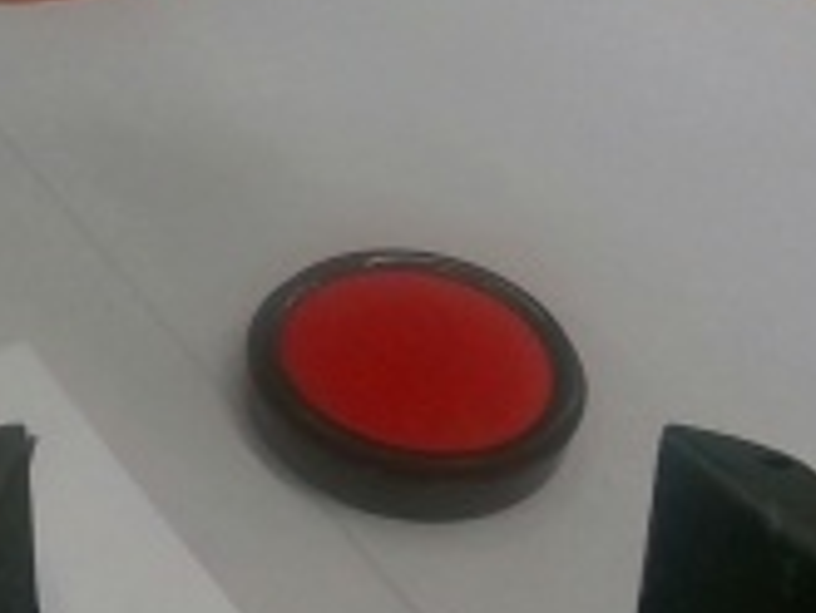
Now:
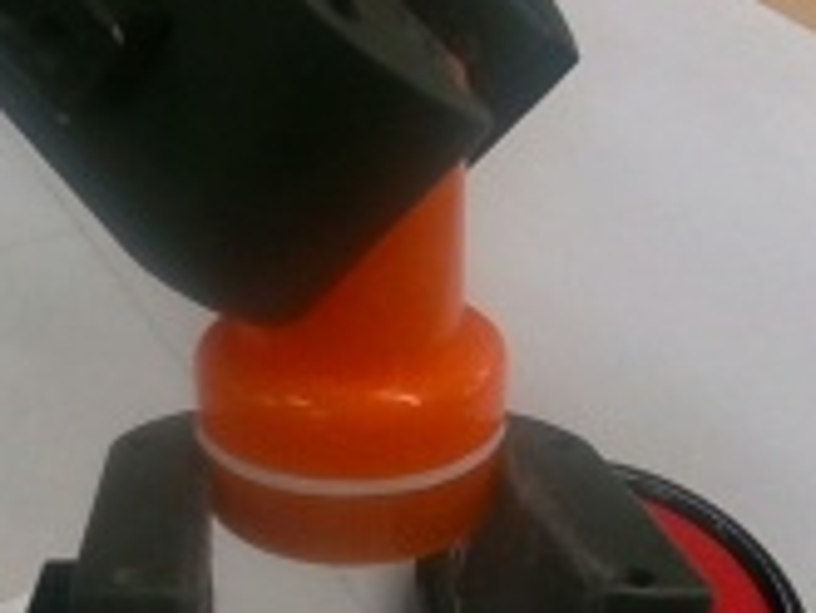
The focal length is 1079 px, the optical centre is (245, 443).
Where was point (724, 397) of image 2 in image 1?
[544, 215]
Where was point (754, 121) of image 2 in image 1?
out of view
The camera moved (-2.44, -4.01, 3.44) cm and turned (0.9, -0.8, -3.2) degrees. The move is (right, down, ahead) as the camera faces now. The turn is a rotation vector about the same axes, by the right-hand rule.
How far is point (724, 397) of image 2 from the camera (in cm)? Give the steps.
Same point in image 1: (544, 215)
Lens distortion: small
With the camera's turn undone = (544, 215) rotated by (-0.9, 0.8, 3.2) degrees = (571, 249)
Shift in x = 571 - 724 = -153 px
Pixels from centre = 571 - 245 = 326 px
Depth = (focal length × move right - pixels from centre × move ahead) / shift = (1079 × (-2.44) - 326 × 3.44) / (-153) = (-2632.76 - 1121.44) / (-153) = -3754.2 / (-153) = 24.5 cm
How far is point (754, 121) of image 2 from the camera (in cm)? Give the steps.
Same point in image 1: out of view, so can't triangulate
Depth ≈ 33.9 cm
